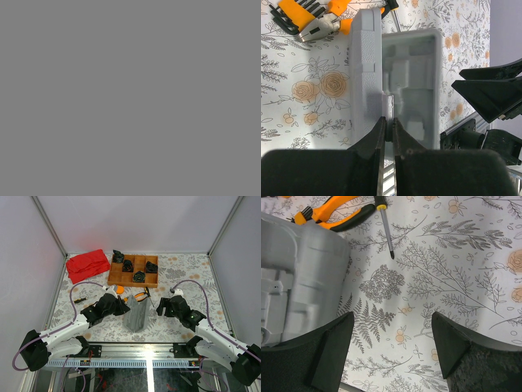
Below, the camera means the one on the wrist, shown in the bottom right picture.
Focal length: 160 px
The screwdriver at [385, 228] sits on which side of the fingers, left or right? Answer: left
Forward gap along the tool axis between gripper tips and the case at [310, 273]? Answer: 6.2 centimetres
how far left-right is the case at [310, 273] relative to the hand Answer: left by 10.0 centimetres
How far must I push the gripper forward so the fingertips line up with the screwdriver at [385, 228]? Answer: 14.4 centimetres
